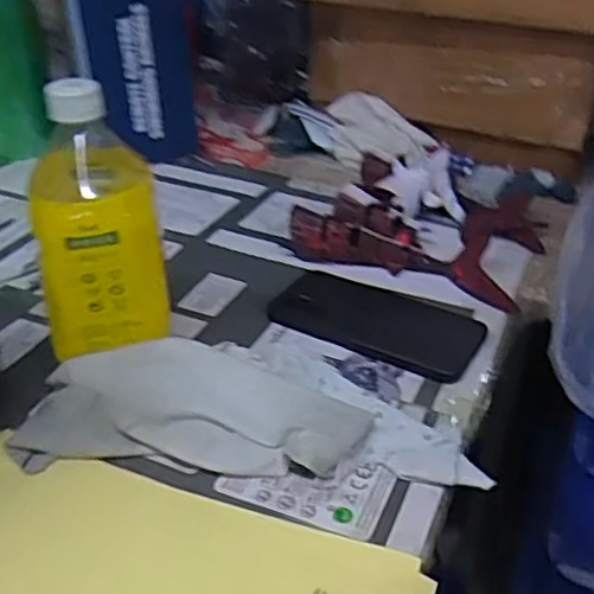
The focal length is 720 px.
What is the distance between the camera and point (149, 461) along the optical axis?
454 millimetres

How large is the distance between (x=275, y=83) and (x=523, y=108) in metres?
0.342

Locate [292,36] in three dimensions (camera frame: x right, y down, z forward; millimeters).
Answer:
(-5, -331, 915)

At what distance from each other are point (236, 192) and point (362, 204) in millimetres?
168

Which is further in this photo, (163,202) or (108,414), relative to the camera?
(163,202)

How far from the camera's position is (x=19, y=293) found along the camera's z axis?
2.064 feet

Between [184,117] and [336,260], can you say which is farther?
[184,117]

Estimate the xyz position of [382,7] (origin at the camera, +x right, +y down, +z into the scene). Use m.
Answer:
(0.092, -0.311, 0.771)

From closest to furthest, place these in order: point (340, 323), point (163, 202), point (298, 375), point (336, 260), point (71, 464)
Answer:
point (71, 464), point (298, 375), point (340, 323), point (336, 260), point (163, 202)

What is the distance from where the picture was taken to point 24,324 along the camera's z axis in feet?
1.883

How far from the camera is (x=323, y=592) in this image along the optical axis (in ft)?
1.226

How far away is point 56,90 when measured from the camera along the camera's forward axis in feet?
1.410

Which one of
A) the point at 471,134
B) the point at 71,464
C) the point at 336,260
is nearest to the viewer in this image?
the point at 71,464

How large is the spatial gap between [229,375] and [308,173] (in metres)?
0.401

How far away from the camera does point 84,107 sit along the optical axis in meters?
0.427

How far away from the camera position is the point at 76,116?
0.431 metres

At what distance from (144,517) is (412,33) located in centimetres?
59.8

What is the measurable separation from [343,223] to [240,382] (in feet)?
0.723

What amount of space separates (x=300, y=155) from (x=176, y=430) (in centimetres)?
49.0

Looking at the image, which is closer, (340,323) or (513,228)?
(340,323)

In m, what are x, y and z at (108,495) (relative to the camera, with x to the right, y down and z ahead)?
(-0.112, 0.117, 0.434)

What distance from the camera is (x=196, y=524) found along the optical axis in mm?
417

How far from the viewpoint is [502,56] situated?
77.0cm
